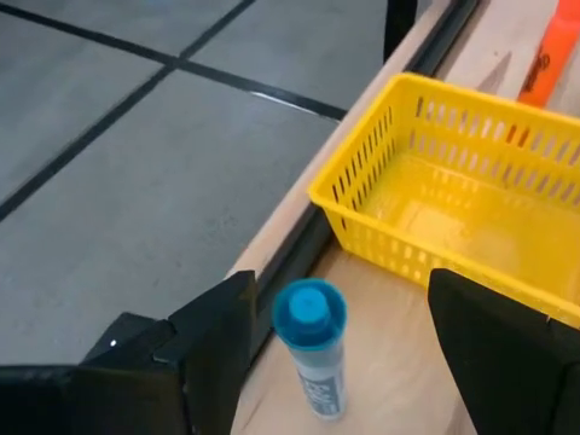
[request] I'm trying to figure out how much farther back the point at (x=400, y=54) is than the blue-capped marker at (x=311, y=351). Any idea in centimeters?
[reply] In this image, the point at (x=400, y=54) is behind the blue-capped marker at (x=311, y=351) by roughly 25 cm.
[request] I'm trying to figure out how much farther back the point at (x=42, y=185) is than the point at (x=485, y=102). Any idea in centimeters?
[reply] In this image, the point at (x=42, y=185) is behind the point at (x=485, y=102) by roughly 133 cm.
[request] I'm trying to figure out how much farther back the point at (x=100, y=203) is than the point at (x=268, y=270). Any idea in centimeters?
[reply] In this image, the point at (x=100, y=203) is behind the point at (x=268, y=270) by roughly 124 cm.
